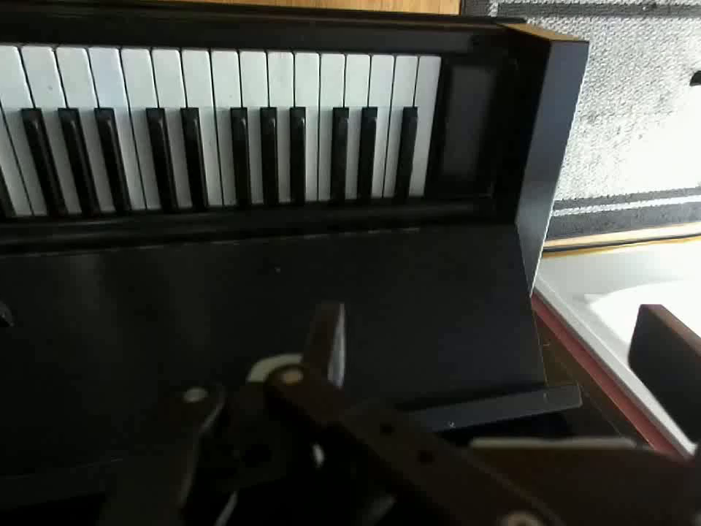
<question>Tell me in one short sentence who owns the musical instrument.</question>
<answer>I can't tell from the photo who owns it.</answer>
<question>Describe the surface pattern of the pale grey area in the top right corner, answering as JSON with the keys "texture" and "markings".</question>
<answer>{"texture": "speckled", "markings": "dark bands"}</answer>
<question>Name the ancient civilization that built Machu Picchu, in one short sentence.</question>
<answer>The Inca civilization built Machu Picchu.</answer>
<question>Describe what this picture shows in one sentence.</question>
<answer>A black keyboard instrument with black and white keys is seen from above, with dark, blurry gripper parts in the foreground and a brightly lit area on the right.</answer>
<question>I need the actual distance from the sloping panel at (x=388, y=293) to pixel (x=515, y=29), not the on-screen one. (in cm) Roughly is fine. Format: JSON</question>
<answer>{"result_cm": 29}</answer>
